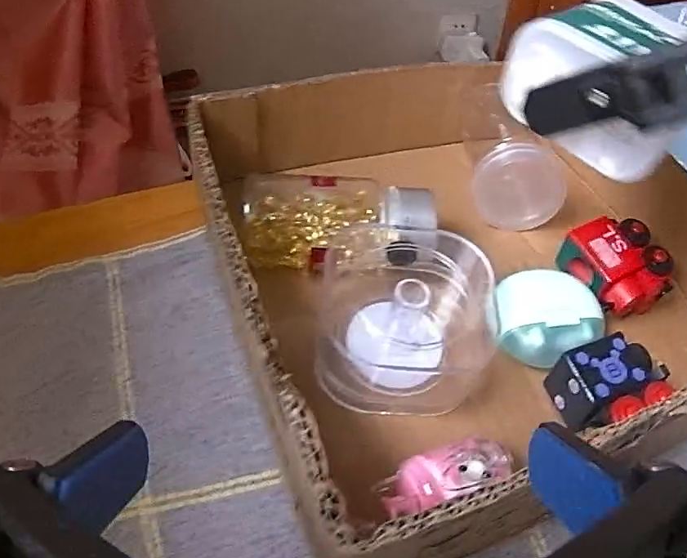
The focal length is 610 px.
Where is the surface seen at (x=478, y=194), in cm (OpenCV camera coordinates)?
(7.4, -4.7, 32.9)

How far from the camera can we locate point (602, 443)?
7.13 inches

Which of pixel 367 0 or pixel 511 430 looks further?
pixel 367 0

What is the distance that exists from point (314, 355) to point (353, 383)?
0.025m

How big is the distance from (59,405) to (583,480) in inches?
9.11

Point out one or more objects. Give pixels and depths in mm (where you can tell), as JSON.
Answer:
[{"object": "clear dome container", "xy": [403, 337]}, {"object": "pink curtain", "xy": [51, 5], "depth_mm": 574}, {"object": "black toy train", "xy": [607, 381], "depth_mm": 241}, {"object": "cardboard box", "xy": [256, 308], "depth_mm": 217}, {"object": "mint case", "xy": [545, 315], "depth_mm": 269}, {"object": "red toy train", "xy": [616, 258], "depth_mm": 288}]

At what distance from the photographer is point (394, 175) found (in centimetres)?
37.2

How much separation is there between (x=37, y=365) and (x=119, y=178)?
1.573ft

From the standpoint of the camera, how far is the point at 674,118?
5.36 inches

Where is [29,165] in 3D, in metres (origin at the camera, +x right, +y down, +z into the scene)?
(-0.355, -0.130, 0.619)

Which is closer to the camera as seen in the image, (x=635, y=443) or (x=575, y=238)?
(x=635, y=443)

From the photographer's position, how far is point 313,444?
17.5cm

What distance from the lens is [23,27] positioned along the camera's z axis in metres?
0.581

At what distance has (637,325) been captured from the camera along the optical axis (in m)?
0.297

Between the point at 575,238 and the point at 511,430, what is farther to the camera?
the point at 575,238

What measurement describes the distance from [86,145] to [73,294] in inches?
16.69

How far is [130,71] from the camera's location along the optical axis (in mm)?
763

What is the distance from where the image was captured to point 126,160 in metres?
0.748
